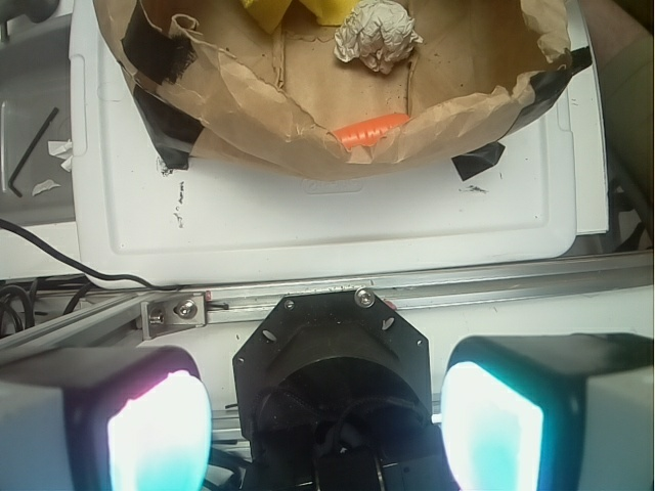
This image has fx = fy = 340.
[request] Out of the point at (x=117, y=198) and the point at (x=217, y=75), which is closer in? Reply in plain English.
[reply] The nearer one is the point at (x=217, y=75).
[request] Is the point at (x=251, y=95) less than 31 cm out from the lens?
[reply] Yes
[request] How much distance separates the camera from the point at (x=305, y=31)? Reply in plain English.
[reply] It's about 27.5 cm away.
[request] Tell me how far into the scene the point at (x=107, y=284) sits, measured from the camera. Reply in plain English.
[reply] Roughly 27.5 cm from the viewpoint.
